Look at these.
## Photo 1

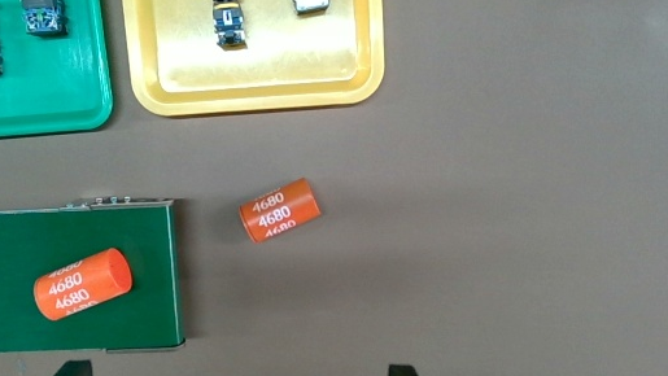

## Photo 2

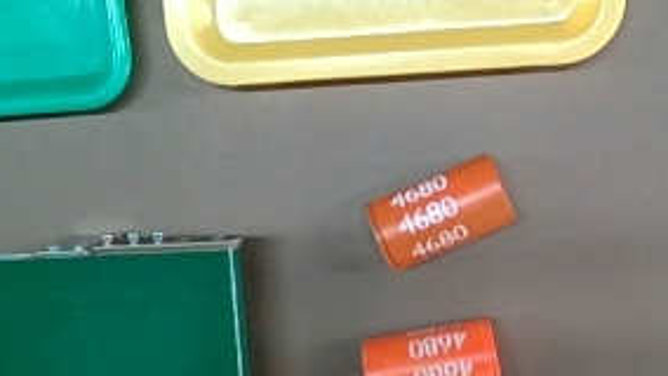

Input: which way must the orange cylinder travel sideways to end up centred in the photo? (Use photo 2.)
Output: Left.
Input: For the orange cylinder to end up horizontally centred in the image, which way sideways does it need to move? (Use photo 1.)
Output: Right.
